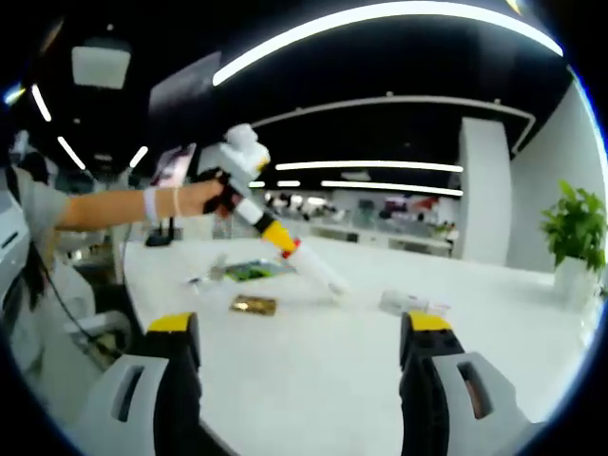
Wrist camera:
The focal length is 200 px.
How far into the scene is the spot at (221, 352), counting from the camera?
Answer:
0.162 metres
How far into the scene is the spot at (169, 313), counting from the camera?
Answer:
0.206 metres
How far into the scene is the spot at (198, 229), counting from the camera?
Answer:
2.078 metres
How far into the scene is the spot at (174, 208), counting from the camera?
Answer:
0.277 metres
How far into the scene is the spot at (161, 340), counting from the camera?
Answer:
0.066 metres
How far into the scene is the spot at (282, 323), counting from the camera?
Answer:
0.243 metres
